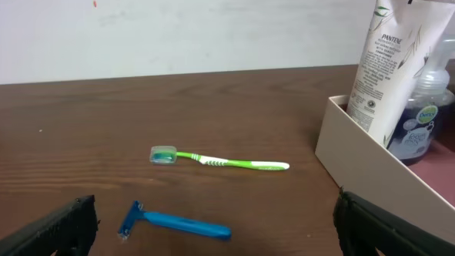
**what sideways move puts the gripper in line with the toothbrush seen at column 165, row 154 (centimeters)? No need to be exact. Return JSON. Positive means right.**
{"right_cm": -6}

**How far ahead, along the approach direction, is the tube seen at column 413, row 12 from the gripper fingers (centimeters)? No need to be exact. Return JSON.**
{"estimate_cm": 16}

**How far forward is the toothbrush seen at column 165, row 154, measured from the fingertips along where the gripper points (centimeters)? No need to be exact. Return JSON.**
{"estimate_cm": 22}

